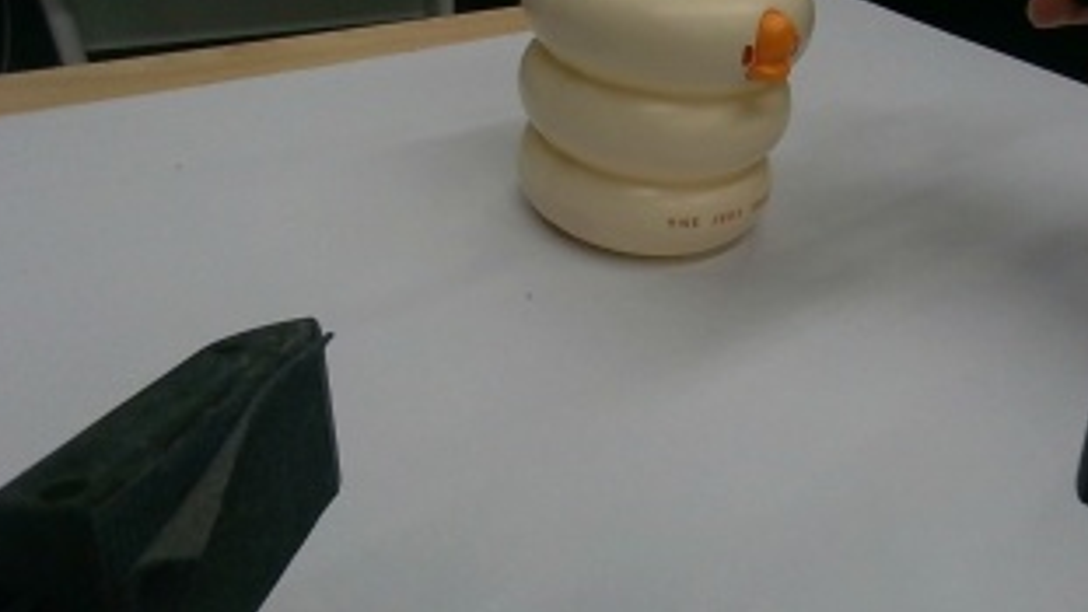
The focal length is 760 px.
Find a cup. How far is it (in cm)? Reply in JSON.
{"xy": [673, 26], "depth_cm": 23.2}
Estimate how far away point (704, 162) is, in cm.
26.2
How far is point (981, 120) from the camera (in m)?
0.45
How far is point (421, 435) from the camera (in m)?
0.21
